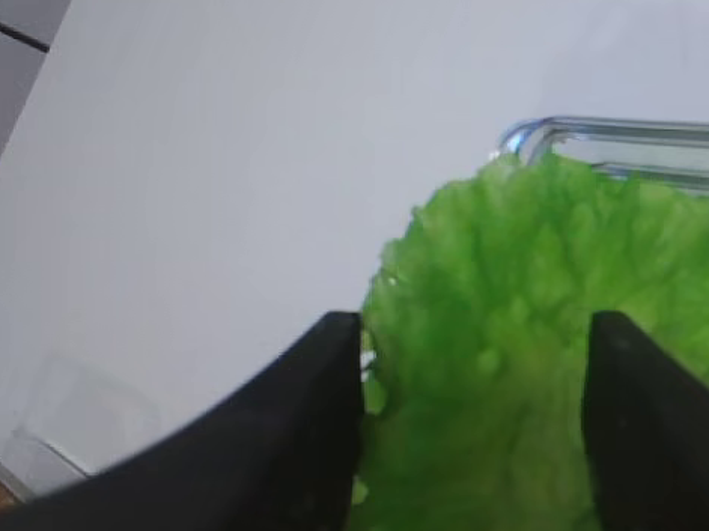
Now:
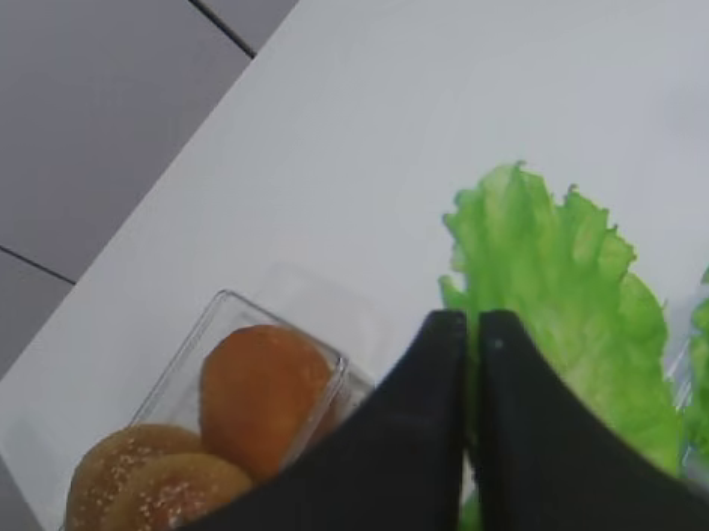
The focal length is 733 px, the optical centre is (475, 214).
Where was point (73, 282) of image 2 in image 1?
out of view
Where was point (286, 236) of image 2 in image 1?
[59, 316]
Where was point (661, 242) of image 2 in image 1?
hidden
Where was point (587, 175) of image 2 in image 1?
[364, 145]
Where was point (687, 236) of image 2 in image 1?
hidden
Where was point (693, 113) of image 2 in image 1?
[481, 14]
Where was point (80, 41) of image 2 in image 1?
out of view
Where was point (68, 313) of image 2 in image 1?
out of view
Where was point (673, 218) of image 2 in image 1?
hidden
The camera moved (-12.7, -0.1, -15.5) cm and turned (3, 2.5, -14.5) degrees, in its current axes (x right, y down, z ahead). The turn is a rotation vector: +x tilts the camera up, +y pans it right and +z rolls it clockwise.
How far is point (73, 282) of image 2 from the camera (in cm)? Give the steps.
In image 1: out of view, so can't triangulate
Depth: about 103.3 cm
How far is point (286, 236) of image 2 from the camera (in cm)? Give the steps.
In image 1: (59, 316)
Lens distortion: small
Without the rotation = (59, 316) rotated by (-3, -2.5, 14.5) degrees = (-4, 243)
Disparity in x = -4 - 286 = -290 px
Pixels from centre = -4 - 475 = -479 px
Depth = (focal length * move right - pixels from centre * move ahead) / disparity = (733 * (-12.7) - (-479) * (-15.5)) / (-290) = (-9309.1 - 7424.5) / (-290) = -16733.6 / (-290) = 57.7 cm
